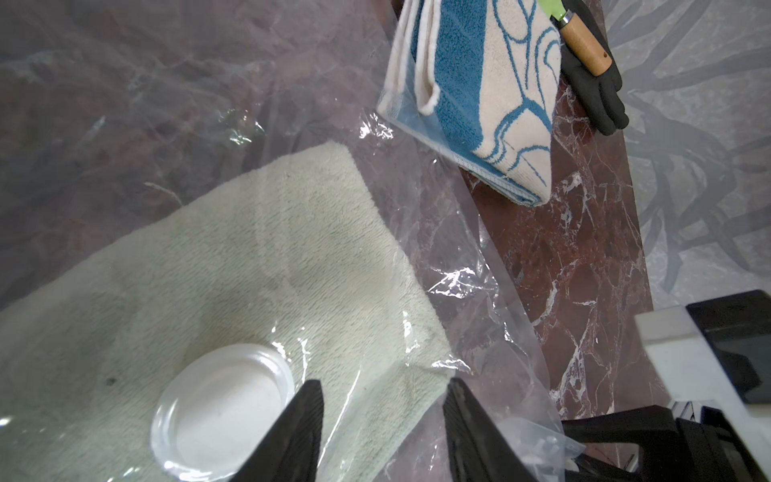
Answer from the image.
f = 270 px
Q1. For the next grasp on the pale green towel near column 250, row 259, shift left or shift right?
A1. Left.

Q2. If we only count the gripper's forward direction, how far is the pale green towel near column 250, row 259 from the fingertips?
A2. 2.8 in.

